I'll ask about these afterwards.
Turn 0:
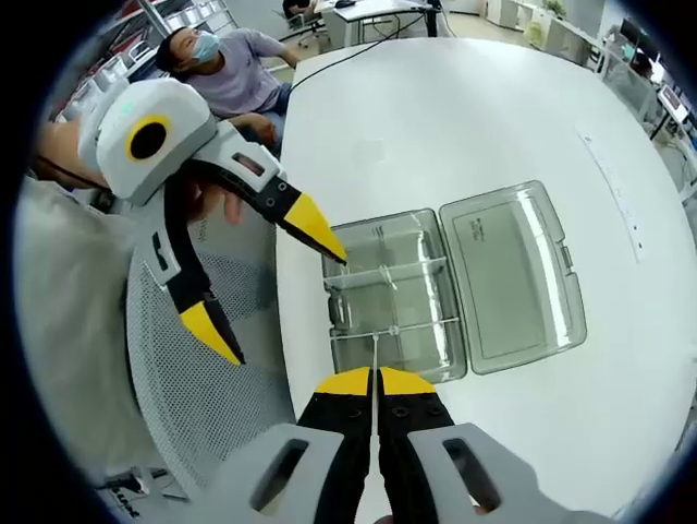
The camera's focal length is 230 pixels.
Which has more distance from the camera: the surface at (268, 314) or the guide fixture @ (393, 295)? surface at (268, 314)
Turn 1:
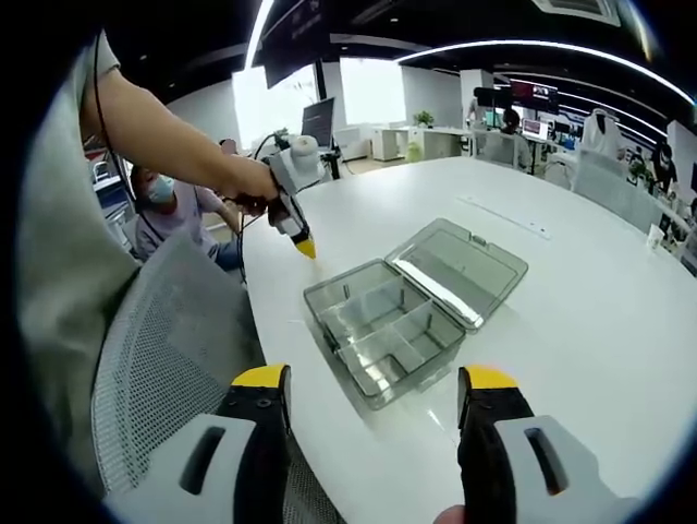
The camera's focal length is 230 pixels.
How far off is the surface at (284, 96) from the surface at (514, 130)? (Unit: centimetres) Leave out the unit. 352.1
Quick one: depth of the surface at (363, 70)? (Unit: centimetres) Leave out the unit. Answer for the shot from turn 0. 38.5
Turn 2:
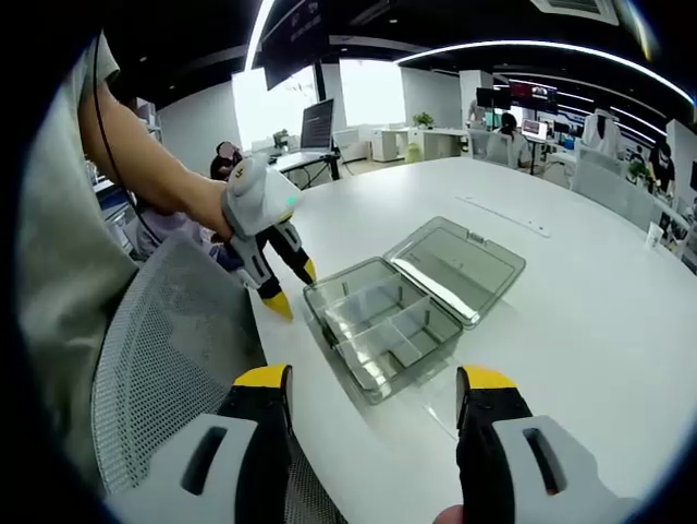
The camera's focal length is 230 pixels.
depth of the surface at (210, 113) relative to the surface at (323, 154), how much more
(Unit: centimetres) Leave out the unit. 168.4
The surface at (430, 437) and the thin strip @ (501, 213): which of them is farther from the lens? thin strip @ (501, 213)
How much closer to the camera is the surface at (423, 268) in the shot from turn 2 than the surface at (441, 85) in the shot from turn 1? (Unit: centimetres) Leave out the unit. 373.5
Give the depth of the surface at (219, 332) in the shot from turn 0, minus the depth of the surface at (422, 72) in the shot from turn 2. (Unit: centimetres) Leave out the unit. -365.7
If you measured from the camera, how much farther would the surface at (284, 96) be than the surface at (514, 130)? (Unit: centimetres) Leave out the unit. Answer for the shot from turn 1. 141.7
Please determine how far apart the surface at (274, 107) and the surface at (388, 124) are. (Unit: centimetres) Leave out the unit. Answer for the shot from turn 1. 237.7
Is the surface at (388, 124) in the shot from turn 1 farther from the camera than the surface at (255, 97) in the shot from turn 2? Yep
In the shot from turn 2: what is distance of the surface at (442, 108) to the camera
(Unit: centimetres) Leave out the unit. 441.9
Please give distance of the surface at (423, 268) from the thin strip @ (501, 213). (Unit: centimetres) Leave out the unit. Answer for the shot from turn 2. 37.6
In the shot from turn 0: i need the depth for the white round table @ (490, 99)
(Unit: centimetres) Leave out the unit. 30.4
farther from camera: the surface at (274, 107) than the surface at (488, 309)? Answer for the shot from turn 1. Yep
